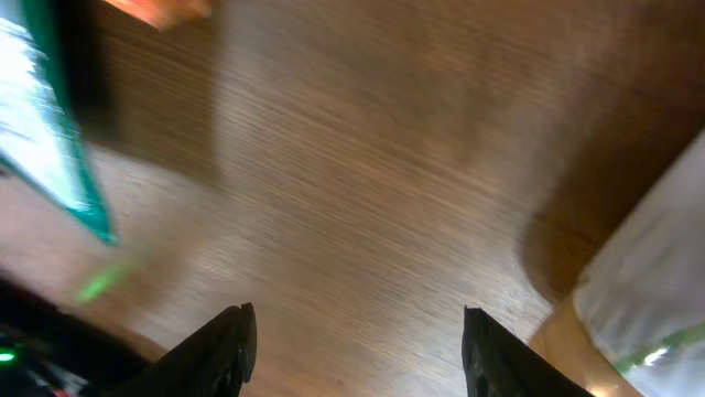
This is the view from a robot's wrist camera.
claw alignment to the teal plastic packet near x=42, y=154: 11 centimetres left; 3 centimetres up
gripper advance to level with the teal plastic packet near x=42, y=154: 5 centimetres
